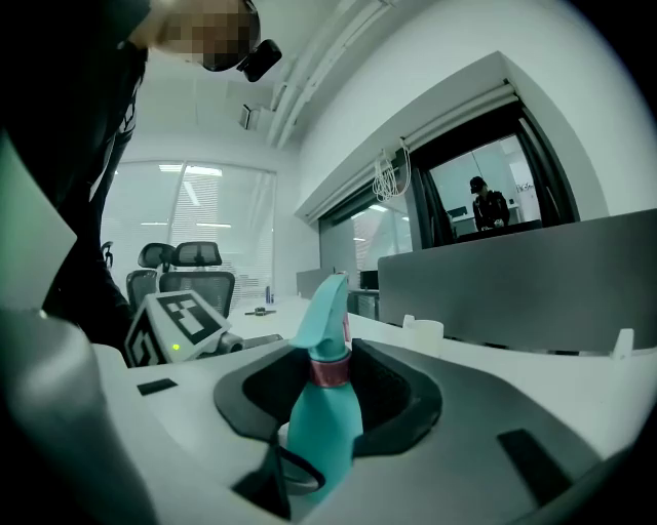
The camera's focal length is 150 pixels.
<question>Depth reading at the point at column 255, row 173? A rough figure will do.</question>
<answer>approx. 168 centimetres</answer>
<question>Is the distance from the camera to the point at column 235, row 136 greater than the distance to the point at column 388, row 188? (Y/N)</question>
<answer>Y</answer>
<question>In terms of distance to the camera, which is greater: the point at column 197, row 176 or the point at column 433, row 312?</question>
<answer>the point at column 197, row 176</answer>
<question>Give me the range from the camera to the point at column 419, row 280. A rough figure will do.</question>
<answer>approx. 41 centimetres</answer>
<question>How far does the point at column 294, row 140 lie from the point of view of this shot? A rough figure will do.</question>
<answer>approx. 192 centimetres</answer>
